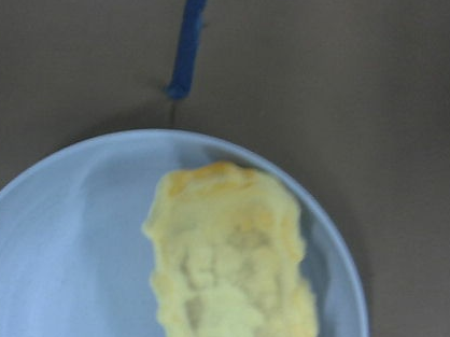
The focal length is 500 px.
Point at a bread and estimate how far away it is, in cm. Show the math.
Position in the image: (236, 314)
Opposite edges: (157, 318), (311, 292)
Size in pixels = √((311 − 157)² + (318 − 292)²) = 156 px
Actual size ≈ 6.7 cm
Depth = focal length × actual size / size in pixels = 500 × 6.7 / 156 = 21.5 cm
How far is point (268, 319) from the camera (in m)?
0.205
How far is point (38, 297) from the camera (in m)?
0.243
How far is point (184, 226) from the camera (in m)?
0.207
